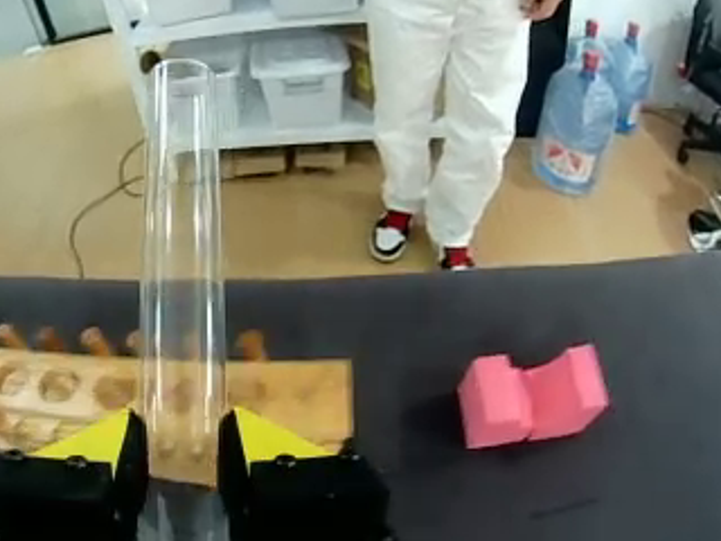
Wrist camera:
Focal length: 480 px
> i need the depth for the pink block at 535,395
(Unit: mm)
about 275 millimetres
> What's the depth of the rack at 70,384 in this frame, in mm?
about 192 millimetres
> Find the distance between pixel 318,472 and the camera. (Unit: mm)
about 84 millimetres
> Depth of pixel 104,80 from the viewer, in mm?
about 2178 millimetres
